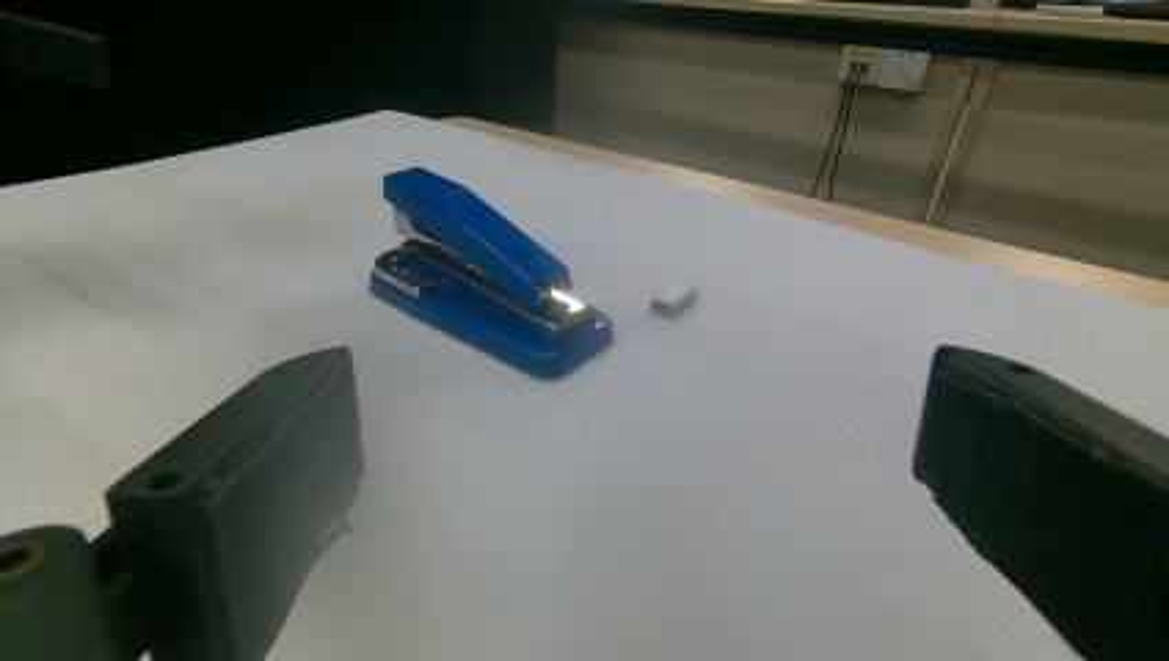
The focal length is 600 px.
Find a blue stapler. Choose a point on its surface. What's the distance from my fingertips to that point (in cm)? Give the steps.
Where the fingertips would meet: at (631, 364), depth ≈ 11.2 cm
Blue stapler: at (470, 274), depth ≈ 28.9 cm
Ahead = object depth - fingertip depth = 28.9 - 11.2 = 17.7 cm
Right of the fingertips ≈ -6.3 cm
Down from the fingertips ≈ -3.3 cm
Total distance = sqrt(ahead^2 + right^2 + down^2) = sqrt(17.7^2 + (-6.3)^2 + (-3.3)^2) = 19.1 cm
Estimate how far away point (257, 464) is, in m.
0.060
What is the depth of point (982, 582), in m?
0.178
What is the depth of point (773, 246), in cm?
37.7
